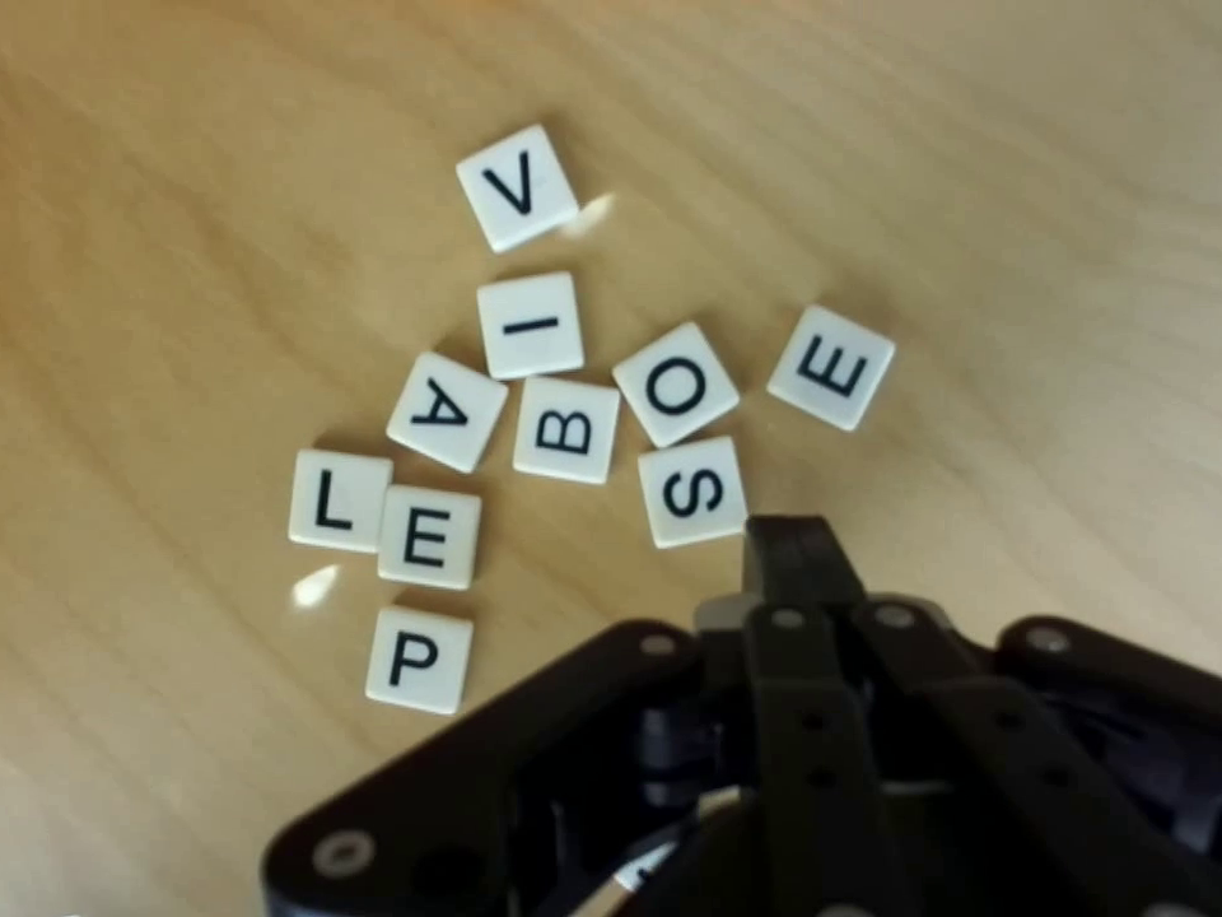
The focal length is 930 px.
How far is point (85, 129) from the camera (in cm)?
18.8
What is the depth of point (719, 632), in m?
0.13
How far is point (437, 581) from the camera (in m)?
0.18
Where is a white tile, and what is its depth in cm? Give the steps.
Position in the image: (836, 354)
Opposite edges: (809, 412), (854, 322)
Span in pixels = √((854 - 809)² + (412 - 322)²) = 101 px
Actual span ≈ 1.9 cm
Distance from the camera = focal length × actual span / span in pixels = 930 × 1.9 / 101 = 17.5 cm
